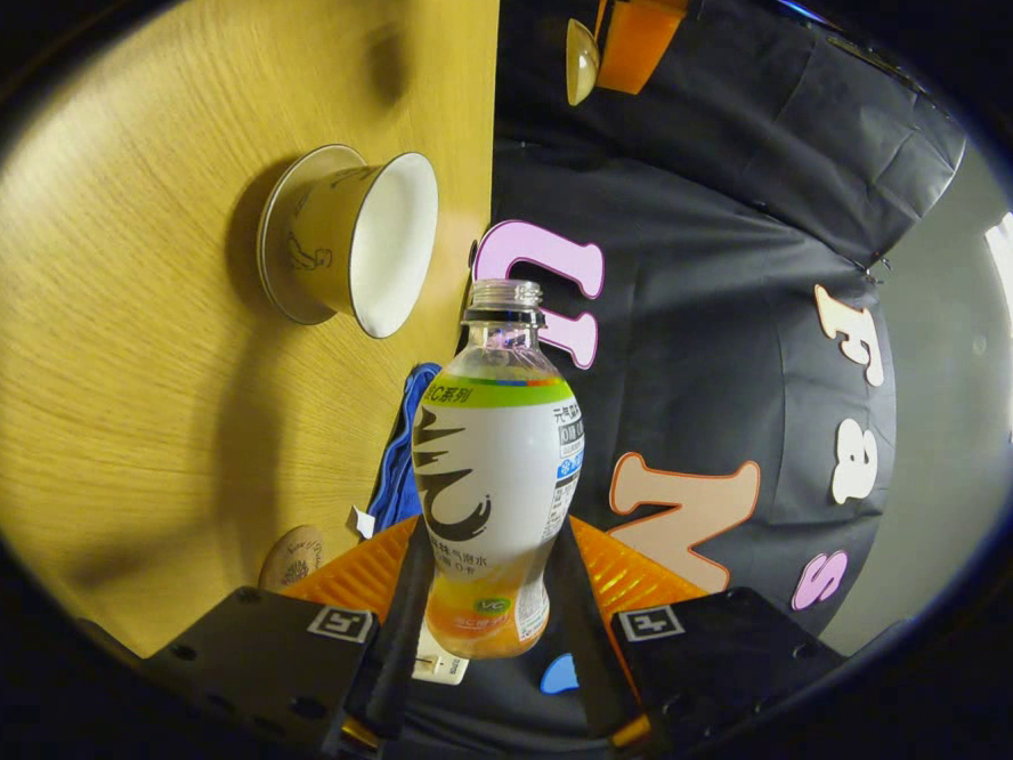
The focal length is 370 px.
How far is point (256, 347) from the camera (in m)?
0.148
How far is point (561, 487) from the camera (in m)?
0.110
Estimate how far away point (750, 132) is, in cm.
56.6
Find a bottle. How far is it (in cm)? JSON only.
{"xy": [499, 425], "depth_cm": 10.3}
